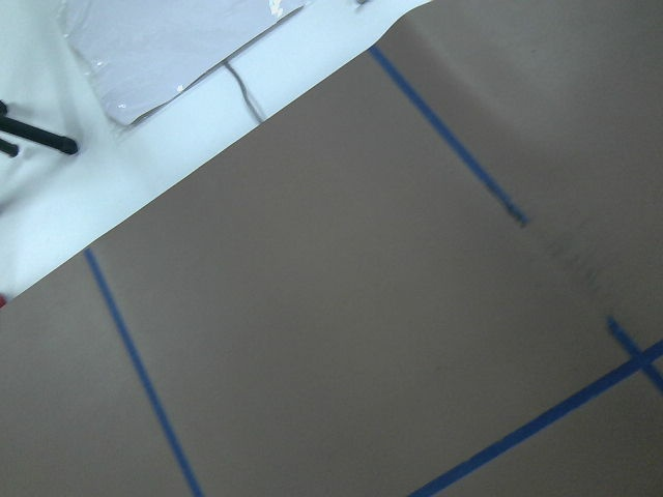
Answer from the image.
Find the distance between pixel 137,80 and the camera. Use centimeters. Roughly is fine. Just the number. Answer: 73
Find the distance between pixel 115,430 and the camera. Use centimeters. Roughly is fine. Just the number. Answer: 49
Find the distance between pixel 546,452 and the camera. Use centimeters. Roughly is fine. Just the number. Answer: 39
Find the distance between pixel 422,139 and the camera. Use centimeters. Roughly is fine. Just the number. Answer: 49
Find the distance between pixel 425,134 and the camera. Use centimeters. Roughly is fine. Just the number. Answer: 49
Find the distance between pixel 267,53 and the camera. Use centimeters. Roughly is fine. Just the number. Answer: 69
